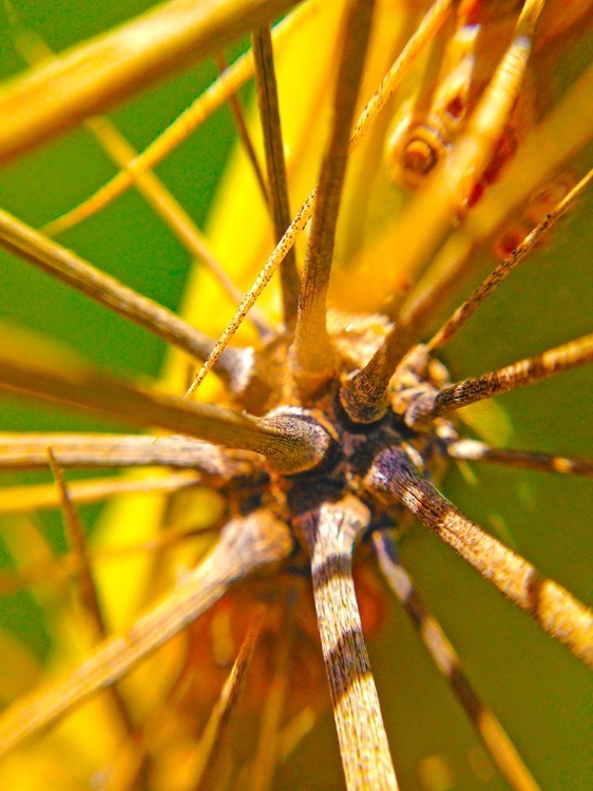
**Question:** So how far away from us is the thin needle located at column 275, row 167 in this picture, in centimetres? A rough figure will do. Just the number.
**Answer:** 5

